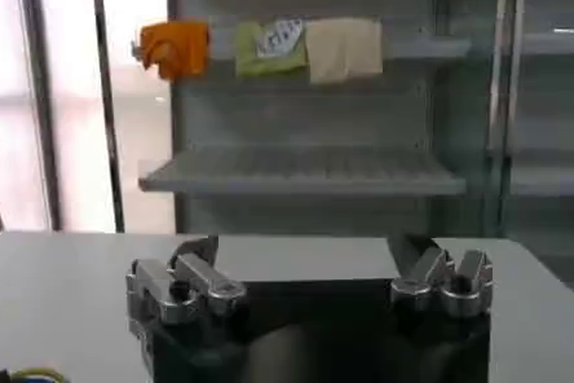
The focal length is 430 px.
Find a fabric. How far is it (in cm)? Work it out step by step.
Pixel: (344, 39)
Edges: (308, 51), (381, 48)
Apparent size = √((381 - 308)² + (51 - 48)²) = 73 px
Actual size ≈ 18.4 cm
Depth = focal length · actual size / apparent size = 430 · 18.4 / 73 = 108.4 cm
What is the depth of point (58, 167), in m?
1.902
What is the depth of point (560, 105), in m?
1.426
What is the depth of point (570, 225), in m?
1.469
